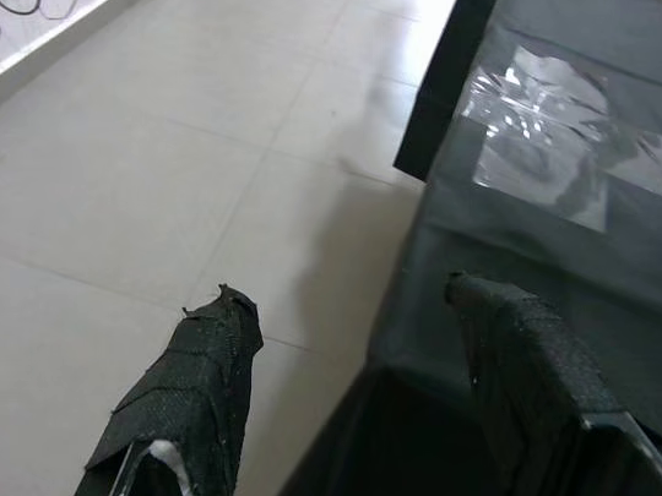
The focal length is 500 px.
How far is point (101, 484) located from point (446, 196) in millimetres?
285

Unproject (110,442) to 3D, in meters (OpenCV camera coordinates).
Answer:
(-0.028, 0.025, 0.061)

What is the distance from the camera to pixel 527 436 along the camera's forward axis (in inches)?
2.60

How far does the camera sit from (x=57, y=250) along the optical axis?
935mm

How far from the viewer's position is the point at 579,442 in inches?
2.48

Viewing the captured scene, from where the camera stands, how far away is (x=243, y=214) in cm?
107.9

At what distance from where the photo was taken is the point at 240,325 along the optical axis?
3.39 inches

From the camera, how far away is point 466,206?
31.1cm

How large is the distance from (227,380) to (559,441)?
0.048 metres

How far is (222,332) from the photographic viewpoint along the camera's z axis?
81 millimetres

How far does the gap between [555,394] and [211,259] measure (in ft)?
3.164

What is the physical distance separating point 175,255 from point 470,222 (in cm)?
78.8

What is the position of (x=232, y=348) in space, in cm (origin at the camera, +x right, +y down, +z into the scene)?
(-1.6, 1.6, 7.9)

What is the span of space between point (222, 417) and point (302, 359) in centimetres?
83.6

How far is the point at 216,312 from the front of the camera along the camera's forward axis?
3.41 inches

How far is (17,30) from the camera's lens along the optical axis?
3.869 ft

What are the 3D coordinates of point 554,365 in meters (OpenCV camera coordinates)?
(0.031, 0.016, 0.068)
